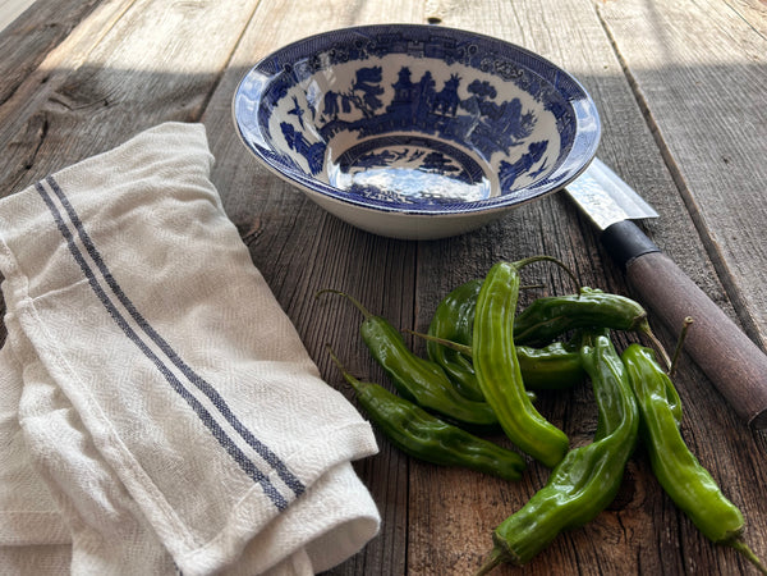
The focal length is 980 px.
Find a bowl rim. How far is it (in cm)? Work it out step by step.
Position in the image: (487, 205)
Edge pixels: (232, 105), (597, 141)
Span in pixels = √((597 − 232)² + (141 − 105)²) = 367 px
Real span ≈ 19.3 cm
Distance = focal length × real span ÷ span in pixels = 980 × 19.3 ÷ 367 = 51.5 cm
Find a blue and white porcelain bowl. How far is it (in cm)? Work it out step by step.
Position in the image: (417, 127)
Edge pixels: (235, 114), (598, 140)
Span in pixels = √((598 − 235)² + (140 − 114)²) = 364 px
Real span ≈ 22.1 cm
Distance = focal length × real span ÷ span in pixels = 980 × 22.1 ÷ 364 = 59.5 cm
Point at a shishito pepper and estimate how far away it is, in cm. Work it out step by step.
Position in the image: (508, 369)
Edge pixels: (490, 269), (543, 464)
Span in pixels = √((543 − 490)² + (464 − 269)²) = 202 px
Real span ≈ 8.8 cm
Distance = focal length × real span ÷ span in pixels = 980 × 8.8 ÷ 202 = 42.7 cm
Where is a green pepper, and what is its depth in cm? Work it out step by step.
Position in the image: (579, 465)
Edge pixels: (523, 562), (625, 373)
Span in pixels = √((625 − 523)² + (562 − 373)²) = 215 px
Real span ≈ 8.9 cm
Distance = focal length × real span ÷ span in pixels = 980 × 8.9 ÷ 215 = 40.6 cm
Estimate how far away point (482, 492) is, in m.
0.423
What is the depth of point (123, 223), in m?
0.516
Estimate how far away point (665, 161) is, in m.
0.623
